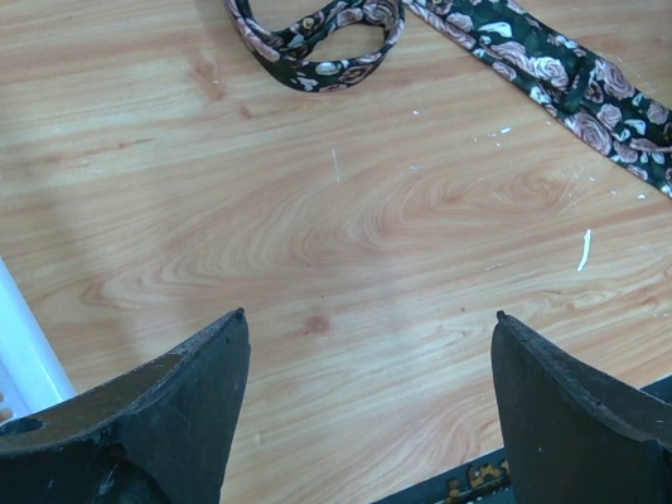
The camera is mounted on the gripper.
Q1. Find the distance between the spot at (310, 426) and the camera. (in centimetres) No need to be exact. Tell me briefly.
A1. The spot at (310, 426) sits about 33 cm away.

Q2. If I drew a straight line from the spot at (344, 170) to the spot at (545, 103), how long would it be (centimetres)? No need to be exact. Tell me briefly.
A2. 16 cm or so.

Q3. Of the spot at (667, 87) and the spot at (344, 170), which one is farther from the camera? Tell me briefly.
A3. That's the spot at (667, 87).

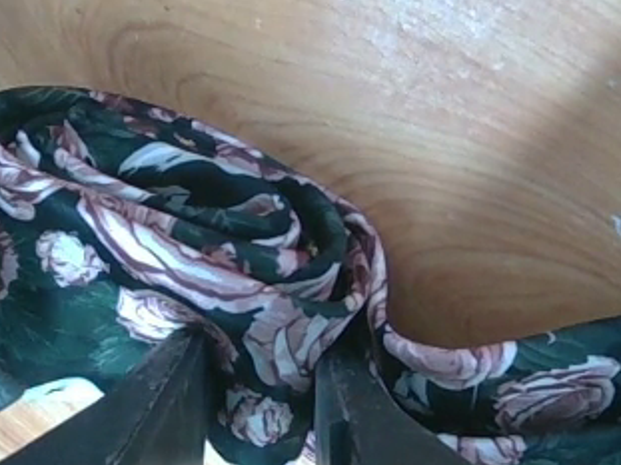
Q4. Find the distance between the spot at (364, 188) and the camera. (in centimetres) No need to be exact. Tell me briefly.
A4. The spot at (364, 188) sits about 15 cm away.

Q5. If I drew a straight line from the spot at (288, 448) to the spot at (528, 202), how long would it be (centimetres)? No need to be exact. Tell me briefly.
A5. 5 cm or so.

